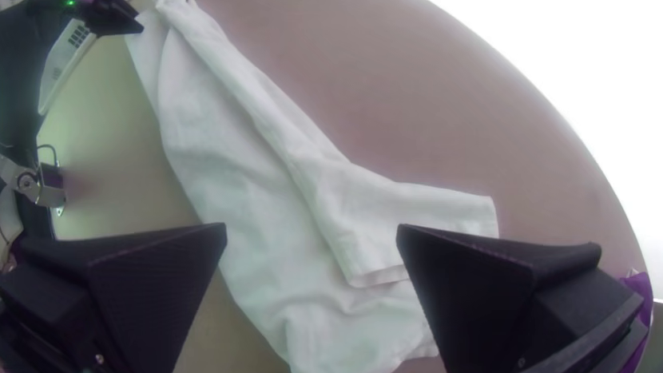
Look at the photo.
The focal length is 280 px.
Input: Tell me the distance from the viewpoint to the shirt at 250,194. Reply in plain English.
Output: By my estimate, the shirt at 250,194 is 0.248 m from the camera.
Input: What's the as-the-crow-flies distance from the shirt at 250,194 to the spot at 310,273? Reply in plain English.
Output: Measured in 3D, the distance from the shirt at 250,194 to the spot at 310,273 is 0.091 m.
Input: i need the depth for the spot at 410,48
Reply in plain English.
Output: The estimated depth of the spot at 410,48 from the camera is 0.280 m.
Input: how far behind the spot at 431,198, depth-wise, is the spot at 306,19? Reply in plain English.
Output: Measured from the camera, the spot at 306,19 sits behind the spot at 431,198 by 0.064 m.
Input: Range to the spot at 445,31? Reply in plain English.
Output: The camera sees the spot at 445,31 at a depth of 0.276 m.
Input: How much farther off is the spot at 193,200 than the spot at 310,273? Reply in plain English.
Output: In this image, the spot at 193,200 is behind the spot at 310,273 by roughly 0.039 m.
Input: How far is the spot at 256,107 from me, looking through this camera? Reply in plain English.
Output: In camera coordinates, the spot at 256,107 has a depth of 0.248 m.
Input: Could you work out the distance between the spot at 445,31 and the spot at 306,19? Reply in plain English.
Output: The spot at 445,31 and the spot at 306,19 sit about 0.178 m from each other.
